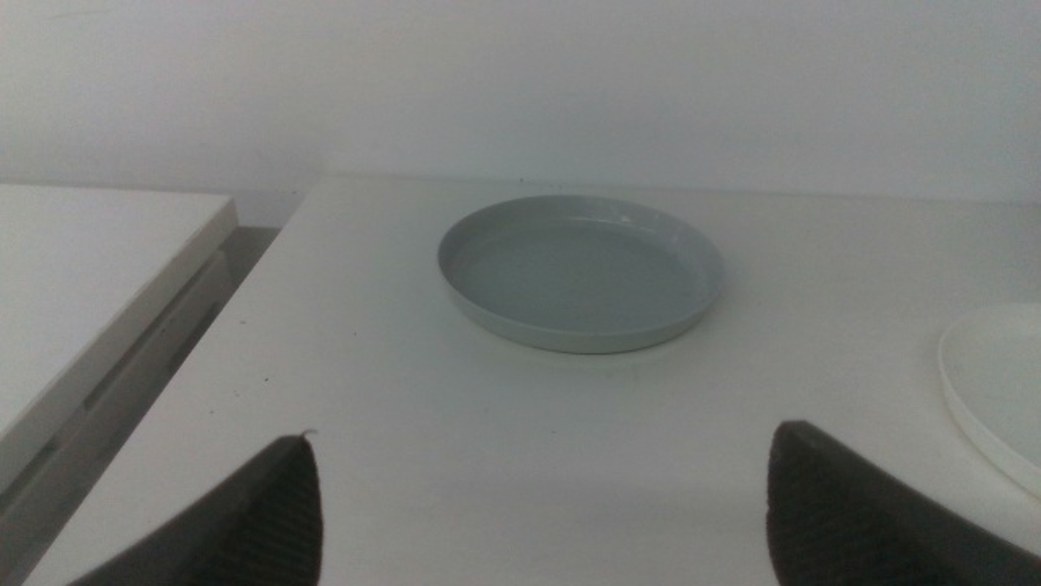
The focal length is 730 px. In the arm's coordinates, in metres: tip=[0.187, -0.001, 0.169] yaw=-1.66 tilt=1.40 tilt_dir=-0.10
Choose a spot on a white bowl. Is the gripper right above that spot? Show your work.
White bowl: at (994, 388)
Spot straight below the gripper: below the image
Offset right in the image: about 0.256 m
Offset up in the image: about 0.218 m
Image right, in the arm's axes = (cos(yaw), sin(yaw)) = (cos(-1.66), sin(-1.66)) = (-0.089, -0.996)
Image up, in the arm's axes = (-sin(yaw), cos(yaw)) = (0.996, -0.089)
Move = offset right * image right + offset up * image up = 0.256 * (-0.089, -0.996) + 0.218 * (0.996, -0.089) = (0.194, -0.274) m
New position = tip + move = (0.187, -0.001) + (0.194, -0.274) = (0.381, -0.275) m
Length of the move = sqrt(0.194^2 + (-0.274)^2) = 0.336 m
Lined up (within 0.02 m)? 0.336 >= 0.02, so no
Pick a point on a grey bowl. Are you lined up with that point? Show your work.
Grey bowl: at (581, 271)
Spot straight below the gripper: below the image
Offset right in the image: about 0.045 m
Offset up in the image: about 0.335 m
Image right, in the arm's axes = (cos(yaw), sin(yaw)) = (cos(-1.66), sin(-1.66)) = (-0.089, -0.996)
Image up, in the arm's axes = (-sin(yaw), cos(yaw)) = (0.996, -0.089)
Move = offset right * image right + offset up * image up = 0.045 * (-0.089, -0.996) + 0.335 * (0.996, -0.089) = (0.330, -0.075) m
New position = tip + move = (0.187, -0.001) + (0.330, -0.075) = (0.517, -0.076) m
Length of the move = sqrt(0.330^2 + (-0.075)^2) = 0.338 m
Lined up (within 0.02 m)? 0.338 >= 0.02, so no
